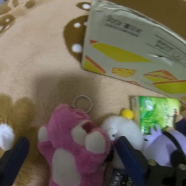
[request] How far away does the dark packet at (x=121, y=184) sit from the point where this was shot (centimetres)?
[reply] 11.0
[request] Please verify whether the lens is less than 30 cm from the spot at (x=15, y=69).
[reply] yes
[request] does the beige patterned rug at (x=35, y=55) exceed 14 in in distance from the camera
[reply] no
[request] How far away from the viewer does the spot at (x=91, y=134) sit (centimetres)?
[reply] 9.4
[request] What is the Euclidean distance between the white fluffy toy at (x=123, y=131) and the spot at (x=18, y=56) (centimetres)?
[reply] 17.9
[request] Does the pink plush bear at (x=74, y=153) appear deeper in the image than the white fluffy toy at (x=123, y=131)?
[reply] no
